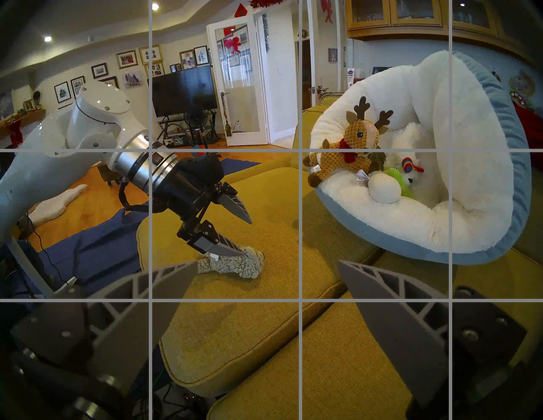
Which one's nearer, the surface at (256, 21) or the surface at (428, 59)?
surface at (428, 59)
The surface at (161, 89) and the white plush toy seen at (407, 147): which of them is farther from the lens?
surface at (161, 89)
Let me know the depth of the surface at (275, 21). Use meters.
2.72
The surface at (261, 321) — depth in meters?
0.34
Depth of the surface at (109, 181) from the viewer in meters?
2.80
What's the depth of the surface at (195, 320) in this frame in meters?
0.34
